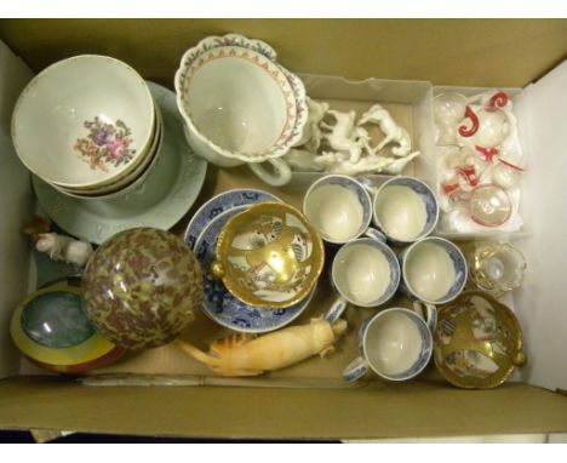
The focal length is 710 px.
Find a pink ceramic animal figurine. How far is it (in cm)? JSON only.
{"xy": [269, 348], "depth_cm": 74.3}
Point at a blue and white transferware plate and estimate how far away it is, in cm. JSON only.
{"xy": [225, 299], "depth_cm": 75.8}
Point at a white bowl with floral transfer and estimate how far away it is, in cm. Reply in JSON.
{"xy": [240, 104], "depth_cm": 78.1}
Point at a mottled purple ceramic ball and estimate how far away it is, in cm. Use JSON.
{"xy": [142, 287], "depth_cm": 64.0}
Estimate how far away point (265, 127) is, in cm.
77.0
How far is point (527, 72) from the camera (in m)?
0.797
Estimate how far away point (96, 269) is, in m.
0.653
